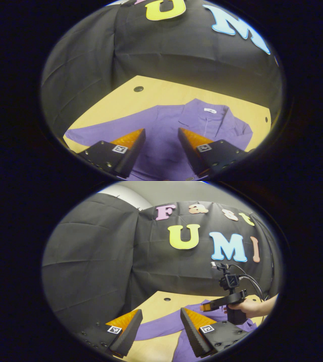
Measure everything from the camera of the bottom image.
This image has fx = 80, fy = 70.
Question: Which of the spot at (161, 277) and the pale wooden table near (156, 306) is the camera farther from?
Answer: the spot at (161, 277)

Question: Depth reading at the spot at (182, 283) in millimeters?
Answer: approx. 802 millimetres

Question: Say the depth of the spot at (174, 333). (Unit: millimeters)
Answer: approx. 247 millimetres

Question: How far into the scene is the spot at (193, 265), counting from the camera in millimeters?
Answer: approx. 742 millimetres

